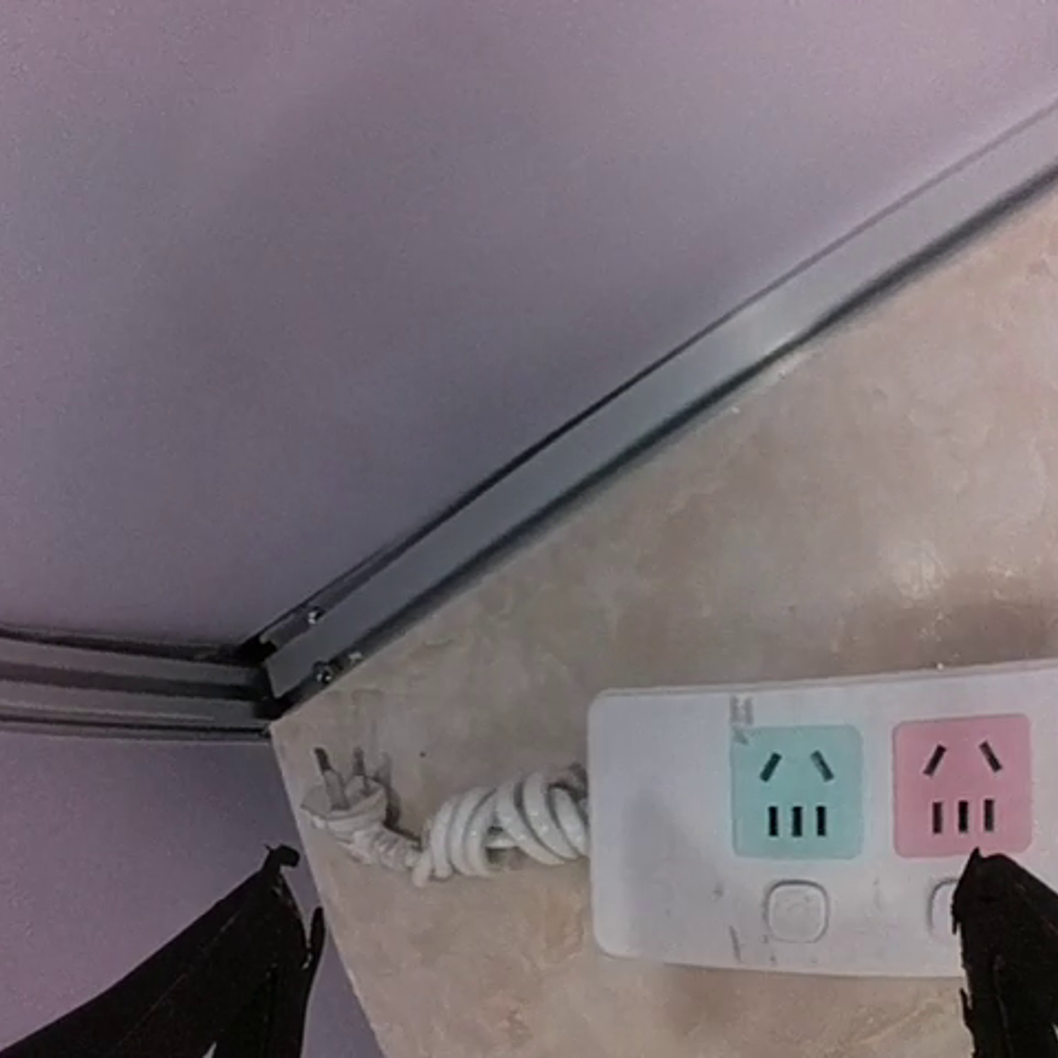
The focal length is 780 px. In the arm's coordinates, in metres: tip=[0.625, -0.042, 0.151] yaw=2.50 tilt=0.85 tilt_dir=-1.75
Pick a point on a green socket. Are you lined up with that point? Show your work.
Green socket: at (796, 790)
Where the gripper would land, going straight down: (813, 828)
Error right in the picture ≈ -0.004 m
Error up in the picture ≈ 0.011 m
Picture right, in the arm's axes = (cos(yaw), sin(yaw)) = (cos(2.50), sin(2.50)) = (-0.801, 0.598)
Picture up, in the arm's axes = (-sin(yaw), cos(yaw)) = (-0.598, -0.801)
Move = error right × picture right + error up × picture up = -0.004 × (-0.801, 0.598) + 0.011 × (-0.598, -0.801) = (-0.003, -0.011) m
Target = tip + move = (0.625, -0.042) + (-0.003, -0.011) = (0.622, -0.053) m
Distance to move = √((-0.003)² + (-0.011)²) = 0.011 m
Lined up (within 0.02 m)? 0.011 < 0.02, so yes
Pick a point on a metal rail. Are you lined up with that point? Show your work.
Metal rail: at (794, 331)
Where the gripper would land, going straight down: (813, 828)
Error right in the picture ≈ -0.001 m
Error up in the picture ≈ 0.153 m
Picture right, in the arm's axes = (cos(yaw), sin(yaw)) = (cos(2.50), sin(2.50)) = (-0.801, 0.598)
Picture up, in the arm's axes = (-sin(yaw), cos(yaw)) = (-0.598, -0.801)
Move = error right × picture right + error up × picture up = -0.001 × (-0.801, 0.598) + 0.153 × (-0.598, -0.801) = (-0.091, -0.123) m
Target = tip + move = (0.625, -0.042) + (-0.091, -0.123) = (0.534, -0.165) m
Distance to move = √((-0.091)² + (-0.123)²) = 0.153 m
Lined up (within 0.02 m)? 0.153 ≥ 0.02, so no
